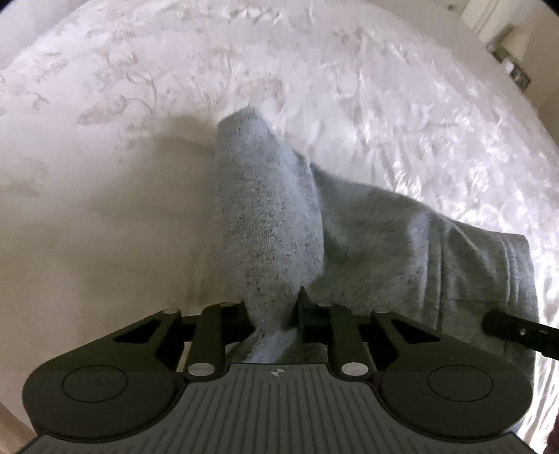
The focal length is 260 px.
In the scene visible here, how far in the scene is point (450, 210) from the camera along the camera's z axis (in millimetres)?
239

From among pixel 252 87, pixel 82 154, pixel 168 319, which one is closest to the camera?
pixel 168 319

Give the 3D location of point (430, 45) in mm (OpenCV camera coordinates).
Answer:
(412, -515, 477)

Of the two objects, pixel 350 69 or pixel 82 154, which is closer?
pixel 82 154

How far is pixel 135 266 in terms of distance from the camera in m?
0.16

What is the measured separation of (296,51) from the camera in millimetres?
297

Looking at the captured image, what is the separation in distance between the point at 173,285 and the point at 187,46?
304 millimetres

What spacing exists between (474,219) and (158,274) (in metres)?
0.33

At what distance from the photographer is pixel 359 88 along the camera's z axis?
28.8 cm

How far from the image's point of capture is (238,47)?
0.28m

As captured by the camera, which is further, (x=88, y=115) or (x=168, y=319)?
(x=88, y=115)

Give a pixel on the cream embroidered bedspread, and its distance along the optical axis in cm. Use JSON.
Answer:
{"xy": [104, 209], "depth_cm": 16.5}

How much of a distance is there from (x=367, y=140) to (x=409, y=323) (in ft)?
0.72

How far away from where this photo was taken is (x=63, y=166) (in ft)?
0.55

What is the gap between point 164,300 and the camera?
156mm

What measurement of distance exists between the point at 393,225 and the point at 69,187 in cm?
25.2

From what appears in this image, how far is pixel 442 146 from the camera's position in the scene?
282 mm

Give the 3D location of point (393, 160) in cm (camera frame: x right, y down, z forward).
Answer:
(12.0, -7.9, 24.7)
